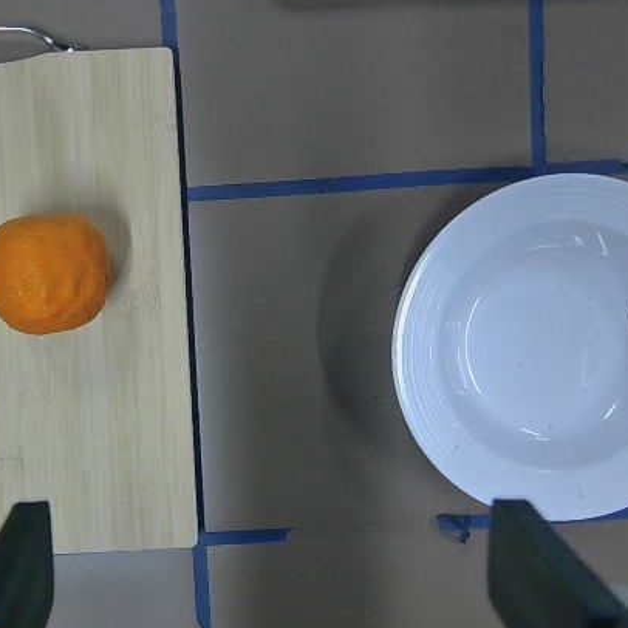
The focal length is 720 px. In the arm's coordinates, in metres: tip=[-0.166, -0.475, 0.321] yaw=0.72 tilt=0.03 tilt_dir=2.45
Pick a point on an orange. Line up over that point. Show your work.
Orange: at (47, 260)
Where the gripper would land: (229, 311)
Offset right in the picture ~ -0.107 m
Offset up in the picture ~ 0.040 m
Picture right, in the arm's axes = (cos(yaw), sin(yaw)) = (cos(0.72), sin(0.72)) = (0.752, 0.659)
Picture up, in the arm's axes = (-sin(yaw), cos(yaw)) = (-0.659, 0.752)
Move = offset right * picture right + offset up * picture up = -0.107 * (0.752, 0.659) + 0.040 * (-0.659, 0.752) = (-0.107, -0.040) m
New position = tip + move = (-0.166, -0.475) + (-0.107, -0.040) = (-0.273, -0.515) m
Distance to move = sqrt((-0.107)**2 + (-0.040)**2) = 0.114 m
Already lined up (within 0.02 m)? 0.114 >= 0.02, so no
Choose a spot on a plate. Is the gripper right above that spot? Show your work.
Plate: at (546, 345)
Where the gripper would land: (229, 311)
Offset right in the picture ~ 0.214 m
Offset up in the picture ~ -0.026 m
Picture right, in the arm's axes = (cos(yaw), sin(yaw)) = (cos(0.72), sin(0.72)) = (0.752, 0.659)
Picture up, in the arm's axes = (-sin(yaw), cos(yaw)) = (-0.659, 0.752)
Move = offset right * picture right + offset up * picture up = 0.214 * (0.752, 0.659) + (-0.026) * (-0.659, 0.752) = (0.178, 0.121) m
New position = tip + move = (-0.166, -0.475) + (0.178, 0.121) = (0.012, -0.354) m
Distance to move = sqrt(0.178**2 + 0.121**2) = 0.215 m
Lined up (within 0.02 m)? 0.215 >= 0.02, so no
